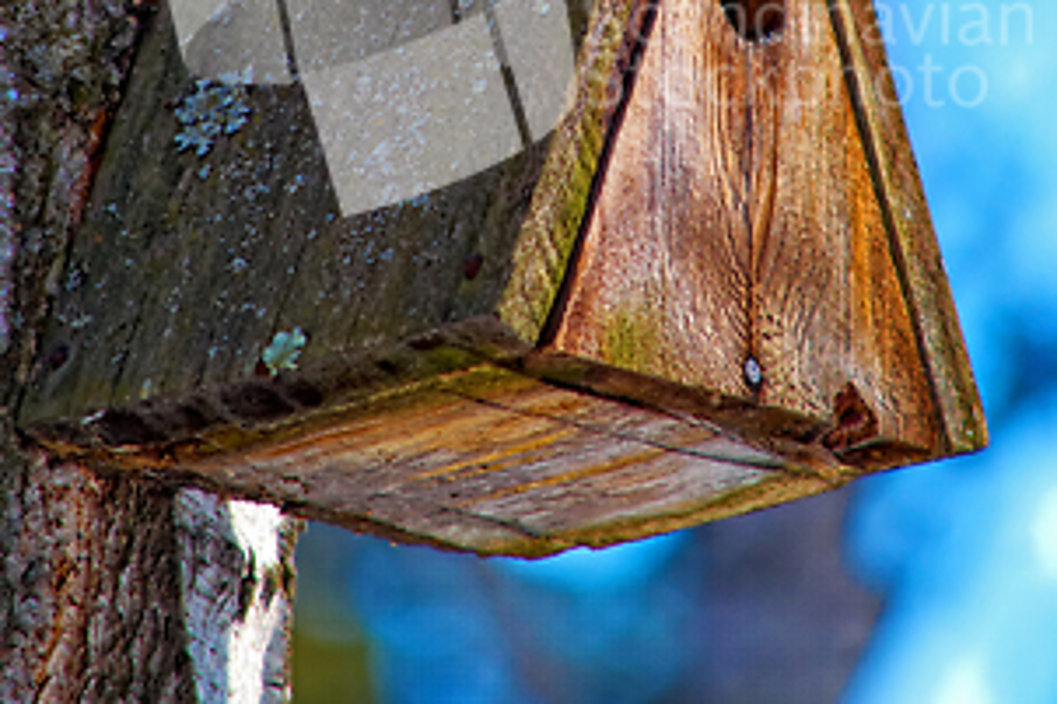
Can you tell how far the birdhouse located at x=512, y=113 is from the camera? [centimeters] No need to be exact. 73 cm, roughly.
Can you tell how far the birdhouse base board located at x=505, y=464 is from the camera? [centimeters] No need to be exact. 79 cm, roughly.
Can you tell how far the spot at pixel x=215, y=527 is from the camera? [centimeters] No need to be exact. 82 cm, roughly.
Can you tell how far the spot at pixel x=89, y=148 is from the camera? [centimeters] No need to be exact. 79 cm, roughly.
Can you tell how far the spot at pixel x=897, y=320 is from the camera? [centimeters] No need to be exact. 84 cm, roughly.
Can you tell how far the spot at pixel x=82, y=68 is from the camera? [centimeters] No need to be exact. 80 cm, roughly.
